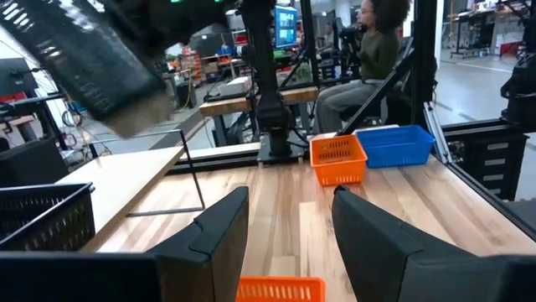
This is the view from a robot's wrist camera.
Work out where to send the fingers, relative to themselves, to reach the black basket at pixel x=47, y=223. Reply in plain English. 0.205m to the left, 0.082m down and 0.102m forward in the gripper frame.
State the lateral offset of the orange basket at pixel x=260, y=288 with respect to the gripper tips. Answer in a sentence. My estimate is 0.022m to the left.
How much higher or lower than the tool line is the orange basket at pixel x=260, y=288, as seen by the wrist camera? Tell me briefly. Roughly 0.206m down.
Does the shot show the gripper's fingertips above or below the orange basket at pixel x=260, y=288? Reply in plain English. In the shot, the gripper's fingertips are above the orange basket at pixel x=260, y=288.
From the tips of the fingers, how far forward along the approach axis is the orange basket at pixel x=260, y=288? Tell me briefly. The orange basket at pixel x=260, y=288: 0.151m.
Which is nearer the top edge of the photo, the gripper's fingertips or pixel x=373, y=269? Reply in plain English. The gripper's fingertips are nearer the top of the photo than pixel x=373, y=269.
